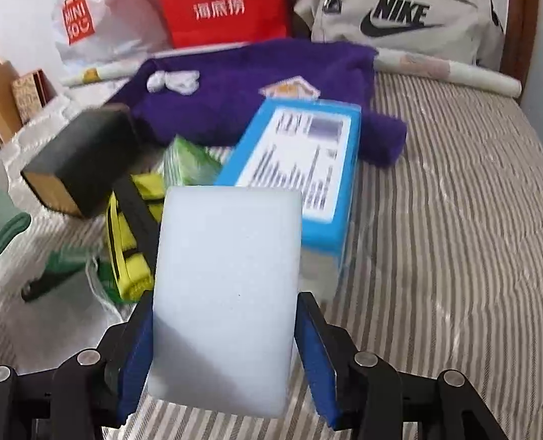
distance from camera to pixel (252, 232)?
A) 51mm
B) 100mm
B

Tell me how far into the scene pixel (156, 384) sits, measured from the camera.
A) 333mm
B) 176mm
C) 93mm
C

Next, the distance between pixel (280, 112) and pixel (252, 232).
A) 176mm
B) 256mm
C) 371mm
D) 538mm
A

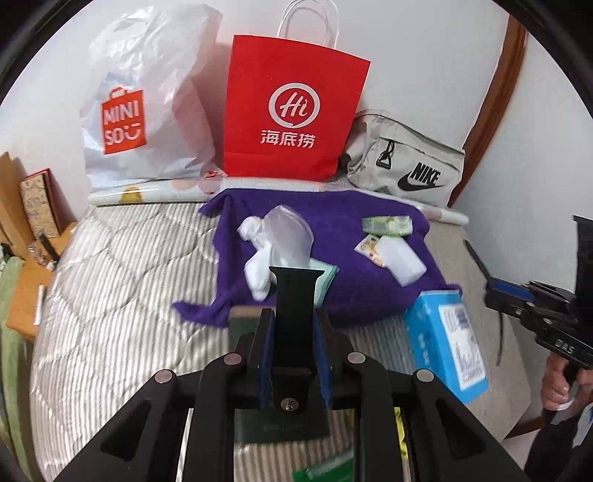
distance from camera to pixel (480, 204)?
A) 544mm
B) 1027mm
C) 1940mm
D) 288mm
A

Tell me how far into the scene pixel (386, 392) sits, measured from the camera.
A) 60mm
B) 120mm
A

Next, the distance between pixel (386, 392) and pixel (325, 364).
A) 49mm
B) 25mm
B

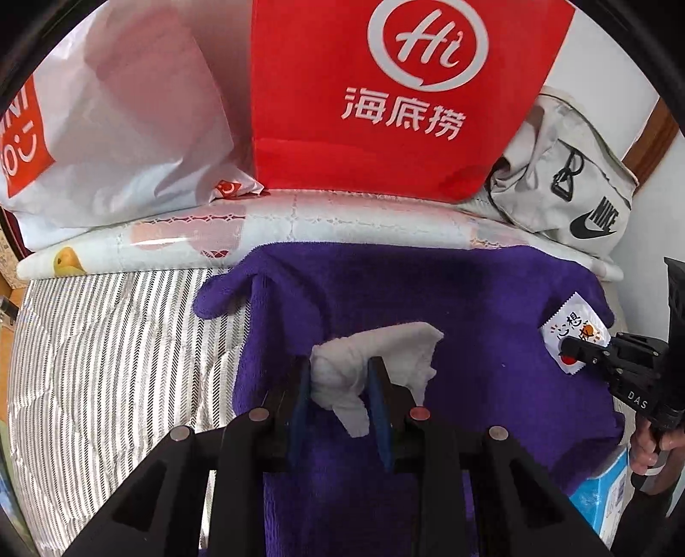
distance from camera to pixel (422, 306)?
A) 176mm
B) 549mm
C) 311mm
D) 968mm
A

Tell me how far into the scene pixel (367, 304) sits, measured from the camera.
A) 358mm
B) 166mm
B

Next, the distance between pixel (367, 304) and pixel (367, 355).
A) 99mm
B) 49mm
B

